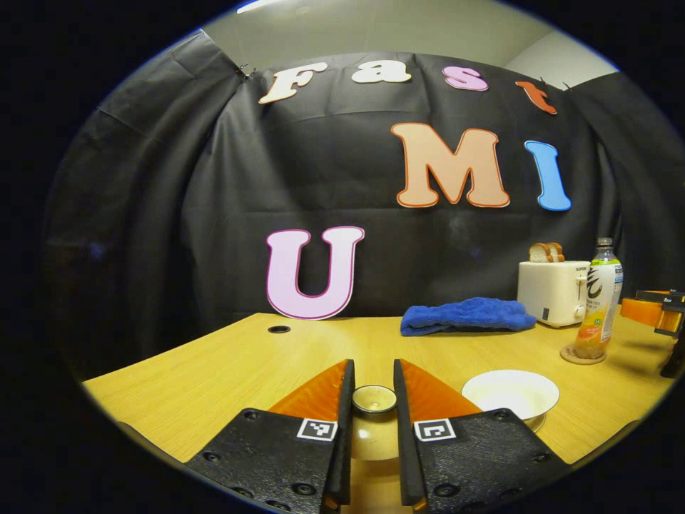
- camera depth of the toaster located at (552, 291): 31.5 cm
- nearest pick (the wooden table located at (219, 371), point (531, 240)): the wooden table located at (219, 371)
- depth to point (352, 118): 62.7 cm
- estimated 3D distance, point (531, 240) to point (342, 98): 84.3 cm
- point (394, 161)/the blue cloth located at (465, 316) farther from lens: point (394, 161)
